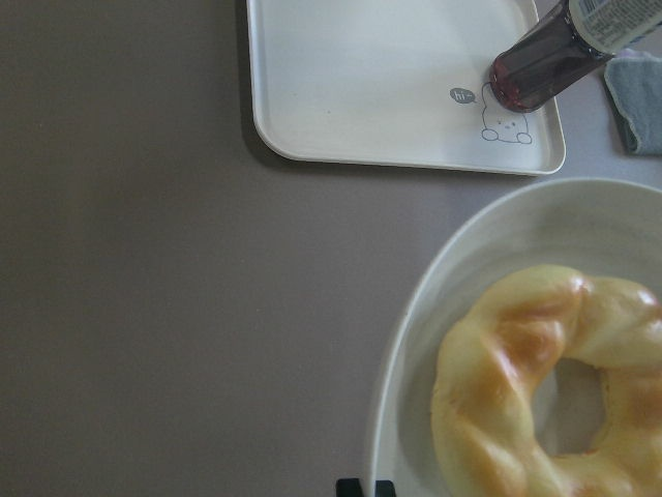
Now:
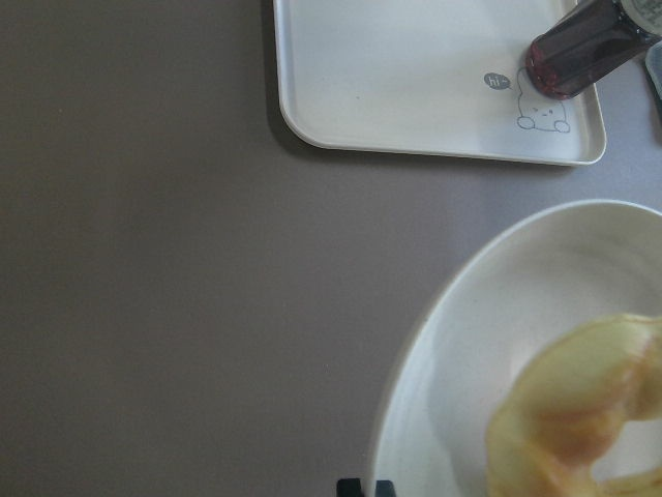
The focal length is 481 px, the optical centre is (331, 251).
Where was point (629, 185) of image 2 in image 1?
hidden
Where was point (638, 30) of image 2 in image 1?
[590, 49]
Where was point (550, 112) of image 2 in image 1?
[513, 124]
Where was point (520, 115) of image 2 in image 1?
[484, 128]
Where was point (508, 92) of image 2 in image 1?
[473, 106]
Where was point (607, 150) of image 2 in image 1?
[567, 160]
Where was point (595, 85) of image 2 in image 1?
[555, 99]
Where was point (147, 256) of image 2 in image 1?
[125, 264]
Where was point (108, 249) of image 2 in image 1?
[87, 258]
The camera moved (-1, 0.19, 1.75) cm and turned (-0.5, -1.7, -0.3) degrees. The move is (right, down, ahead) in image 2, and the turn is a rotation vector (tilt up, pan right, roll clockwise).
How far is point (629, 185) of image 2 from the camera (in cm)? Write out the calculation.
Match in image 1: hidden, so can't triangulate
Depth by eye: about 45.6 cm
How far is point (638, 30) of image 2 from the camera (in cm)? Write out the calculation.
Match in image 1: (590, 49)
Lens distortion: small
Corrected for the turn = (590, 49) rotated by (0.5, 1.7, 0.3) degrees = (611, 42)
Parallax in x = 611 - 638 = -27 px
Pixels from centre = 611 - 331 = 280 px
Depth = (focal length * move right - pixels from centre * move ahead) / parallax = (481 * (-1) - 280 * 1.75) / (-27) = (-481 - 490) / (-27) = -971 / (-27) = 36.0 cm
